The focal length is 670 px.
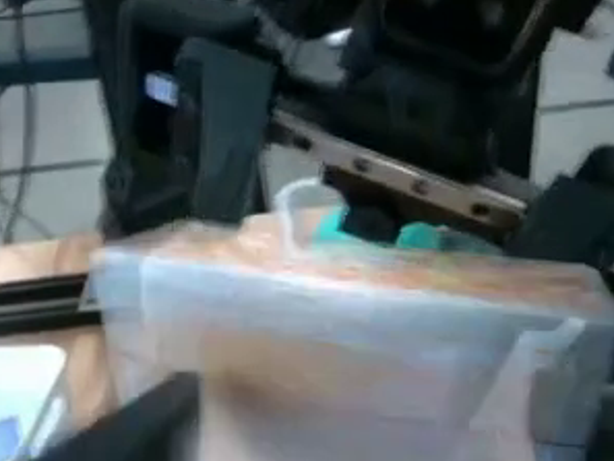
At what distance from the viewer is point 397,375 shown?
0.324ft

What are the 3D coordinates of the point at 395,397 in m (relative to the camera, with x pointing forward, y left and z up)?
(0.100, -0.014, -0.026)

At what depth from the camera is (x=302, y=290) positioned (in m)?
0.10

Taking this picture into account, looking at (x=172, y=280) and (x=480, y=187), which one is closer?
(x=172, y=280)

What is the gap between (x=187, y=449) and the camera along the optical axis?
0.09 metres

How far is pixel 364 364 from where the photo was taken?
0.10 m

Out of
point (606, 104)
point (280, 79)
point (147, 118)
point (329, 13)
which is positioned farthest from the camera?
point (606, 104)

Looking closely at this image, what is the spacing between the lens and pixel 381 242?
227 mm

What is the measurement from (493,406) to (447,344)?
0.01 meters

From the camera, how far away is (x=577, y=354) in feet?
0.30

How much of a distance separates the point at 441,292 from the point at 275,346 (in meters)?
0.03

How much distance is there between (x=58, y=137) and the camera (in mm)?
3381

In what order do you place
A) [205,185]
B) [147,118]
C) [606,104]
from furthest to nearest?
[606,104] → [147,118] → [205,185]

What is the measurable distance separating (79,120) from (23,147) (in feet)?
1.22

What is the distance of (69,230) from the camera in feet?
8.66

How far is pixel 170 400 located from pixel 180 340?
1.5 cm

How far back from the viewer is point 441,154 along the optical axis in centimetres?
21.3

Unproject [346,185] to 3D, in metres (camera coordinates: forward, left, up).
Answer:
(0.228, -0.013, 0.015)

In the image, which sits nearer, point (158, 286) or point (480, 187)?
point (158, 286)

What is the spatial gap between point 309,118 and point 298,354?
0.428 feet

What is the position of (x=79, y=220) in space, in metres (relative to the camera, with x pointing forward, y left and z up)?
(2.694, 0.912, 0.039)

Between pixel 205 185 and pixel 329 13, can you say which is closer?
pixel 205 185

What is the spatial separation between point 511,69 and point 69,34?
107.1cm
